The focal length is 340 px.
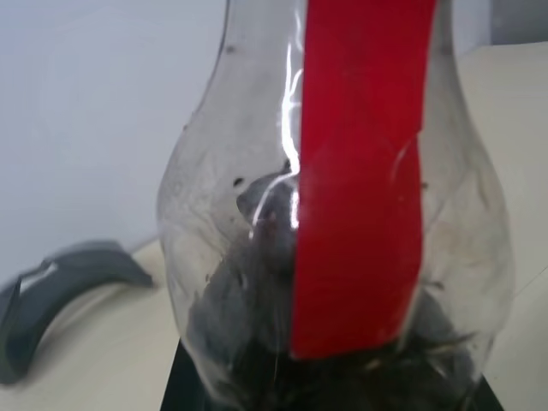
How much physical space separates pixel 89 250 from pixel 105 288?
0.073 meters

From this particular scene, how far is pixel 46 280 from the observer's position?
14.32 inches

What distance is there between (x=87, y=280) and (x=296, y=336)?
1.323 feet

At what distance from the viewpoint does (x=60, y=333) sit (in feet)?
1.232

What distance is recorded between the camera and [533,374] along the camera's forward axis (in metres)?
0.189

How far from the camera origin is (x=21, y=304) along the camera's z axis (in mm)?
335

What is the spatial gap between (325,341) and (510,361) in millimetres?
195

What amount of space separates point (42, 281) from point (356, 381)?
406 millimetres

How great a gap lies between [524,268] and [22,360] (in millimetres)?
466

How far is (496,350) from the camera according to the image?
206 mm

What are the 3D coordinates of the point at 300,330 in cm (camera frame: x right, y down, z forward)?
(0.7, 3.0, 8.2)

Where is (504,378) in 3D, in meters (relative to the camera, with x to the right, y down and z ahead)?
(0.134, 0.099, 0.192)

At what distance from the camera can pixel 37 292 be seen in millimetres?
354

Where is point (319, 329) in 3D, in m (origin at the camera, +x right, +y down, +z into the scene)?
(0.012, 0.032, 0.089)

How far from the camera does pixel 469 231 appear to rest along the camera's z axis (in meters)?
0.197

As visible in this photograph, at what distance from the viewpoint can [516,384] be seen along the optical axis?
18.7 centimetres

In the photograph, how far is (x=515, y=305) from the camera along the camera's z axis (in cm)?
22.6
